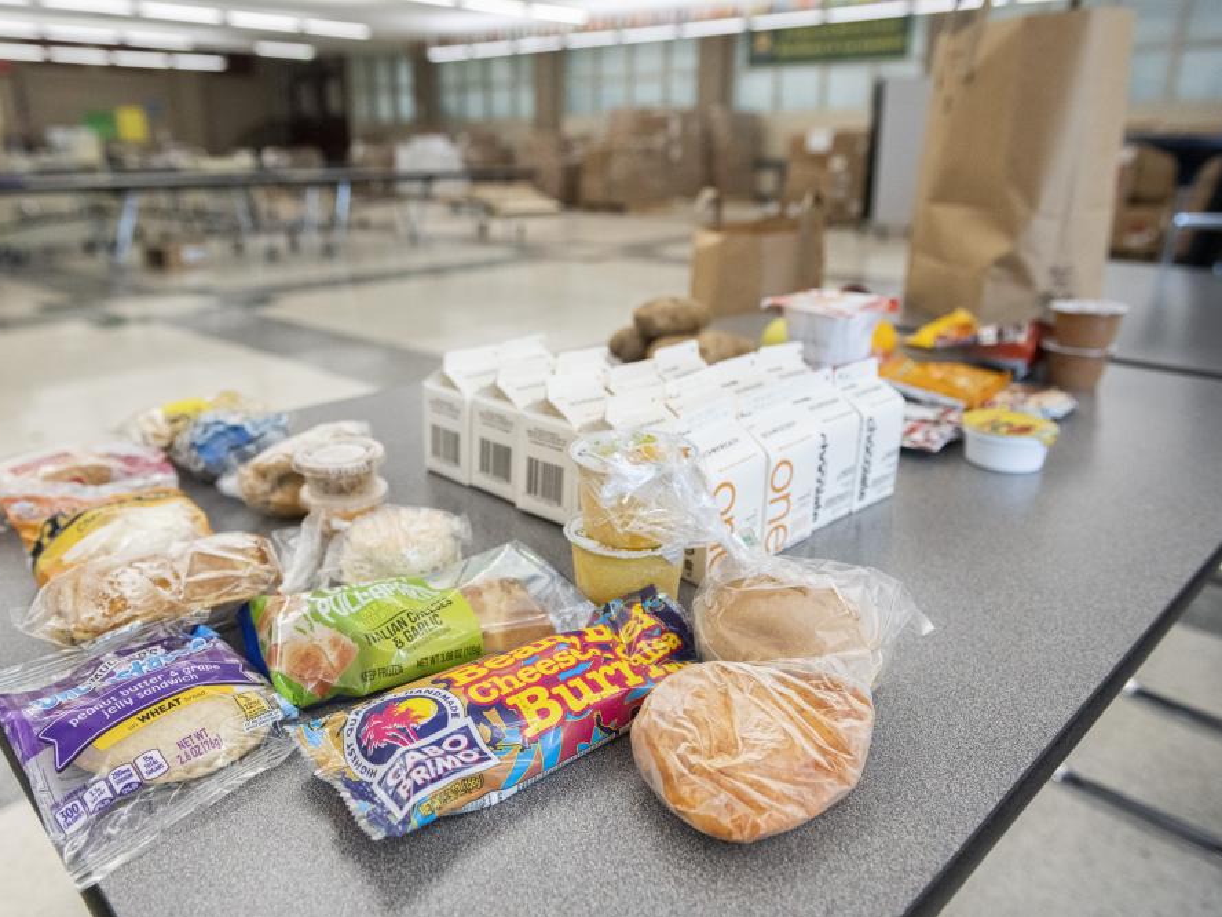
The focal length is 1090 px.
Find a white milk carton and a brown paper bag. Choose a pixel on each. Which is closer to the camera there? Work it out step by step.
White milk carton: at (727, 478), depth ≈ 58.2 cm
Brown paper bag: at (756, 260), depth ≈ 118.8 cm
Comparison: 58.2 < 118.8
Closer: white milk carton
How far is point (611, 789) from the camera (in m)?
0.46
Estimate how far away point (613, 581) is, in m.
0.56
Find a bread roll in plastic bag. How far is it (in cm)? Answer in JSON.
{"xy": [753, 745], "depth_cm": 43.8}
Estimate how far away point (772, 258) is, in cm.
118.8
